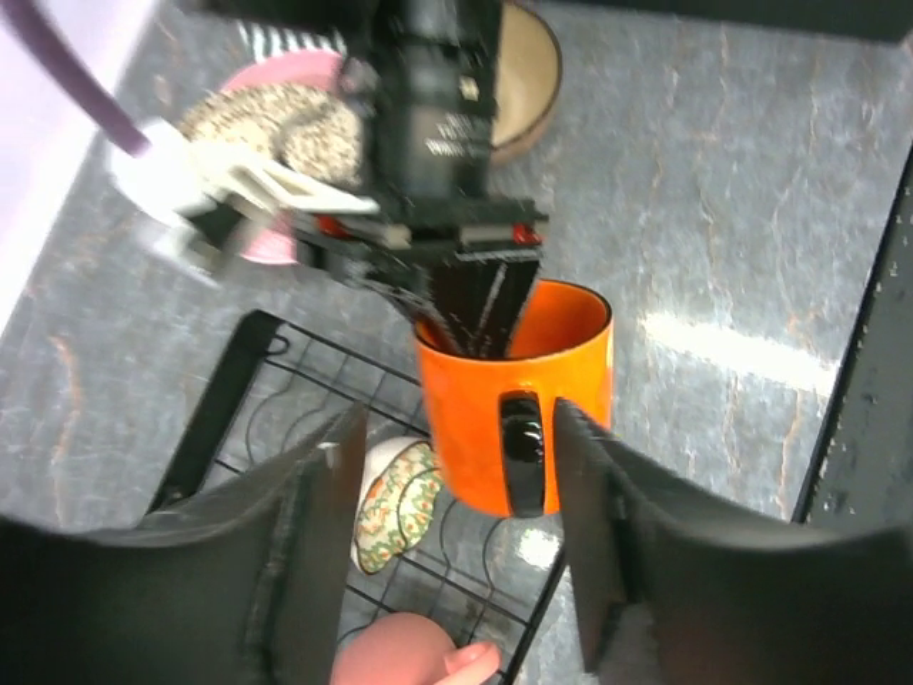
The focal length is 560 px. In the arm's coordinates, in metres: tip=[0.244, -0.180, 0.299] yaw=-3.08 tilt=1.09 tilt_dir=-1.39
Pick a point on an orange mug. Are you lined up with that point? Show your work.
Orange mug: at (490, 407)
Spot straight below the gripper: (496, 426)
Offset right in the image ≈ -0.004 m
Offset up in the image ≈ 0.008 m
Image right, in the arm's axes = (cos(yaw), sin(yaw)) = (cos(-3.08), sin(-3.08)) = (-0.998, -0.062)
Image up, in the arm's axes = (-sin(yaw), cos(yaw)) = (0.062, -0.998)
Move = offset right × image right + offset up × image up = -0.004 × (-0.998, -0.062) + 0.008 × (0.062, -0.998) = (0.004, -0.008) m
New position = tip + move = (0.244, -0.180) + (0.004, -0.008) = (0.248, -0.188) m
Length of the move = √(0.004² + (-0.008)²) = 0.009 m
Lined up (within 0.02 m)? 0.009 < 0.02, so yes
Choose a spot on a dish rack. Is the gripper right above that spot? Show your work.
Dish rack: at (482, 574)
Spot straight below the gripper: (496, 426)
Offset right in the image ≈ -0.053 m
Offset up in the image ≈ -0.097 m
Image right, in the arm's axes = (cos(yaw), sin(yaw)) = (cos(-3.08), sin(-3.08)) = (-0.998, -0.062)
Image up, in the arm's axes = (-sin(yaw), cos(yaw)) = (0.062, -0.998)
Move = offset right × image right + offset up × image up = -0.053 × (-0.998, -0.062) + (-0.097) × (0.062, -0.998) = (0.047, 0.100) m
New position = tip + move = (0.244, -0.180) + (0.047, 0.100) = (0.291, -0.080) m
Length of the move = √(0.047² + 0.100²) = 0.110 m
Lined up (within 0.02 m)? 0.110 ≥ 0.02, so no
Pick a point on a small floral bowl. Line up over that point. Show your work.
Small floral bowl: at (404, 481)
Spot straight below the gripper: (496, 426)
Offset right in the image ≈ -0.111 m
Offset up in the image ≈ -0.028 m
Image right, in the arm's axes = (cos(yaw), sin(yaw)) = (cos(-3.08), sin(-3.08)) = (-0.998, -0.062)
Image up, in the arm's axes = (-sin(yaw), cos(yaw)) = (0.062, -0.998)
Move = offset right × image right + offset up × image up = -0.111 × (-0.998, -0.062) + (-0.028) × (0.062, -0.998) = (0.109, 0.035) m
New position = tip + move = (0.244, -0.180) + (0.109, 0.035) = (0.353, -0.145) m
Length of the move = √(0.109² + 0.035²) = 0.114 m
Already lined up (within 0.02 m)? 0.114 ≥ 0.02, so no
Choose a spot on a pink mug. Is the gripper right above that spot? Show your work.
Pink mug: at (404, 648)
Spot straight below the gripper: (496, 426)
Offset right in the image ≈ -0.087 m
Offset up in the image ≈ -0.127 m
Image right, in the arm's axes = (cos(yaw), sin(yaw)) = (cos(-3.08), sin(-3.08)) = (-0.998, -0.062)
Image up, in the arm's axes = (-sin(yaw), cos(yaw)) = (0.062, -0.998)
Move = offset right × image right + offset up × image up = -0.087 × (-0.998, -0.062) + (-0.127) × (0.062, -0.998) = (0.079, 0.132) m
New position = tip + move = (0.244, -0.180) + (0.079, 0.132) = (0.323, -0.048) m
Length of the move = √(0.079² + 0.132²) = 0.154 m
Lined up (within 0.02 m)? 0.154 ≥ 0.02, so no
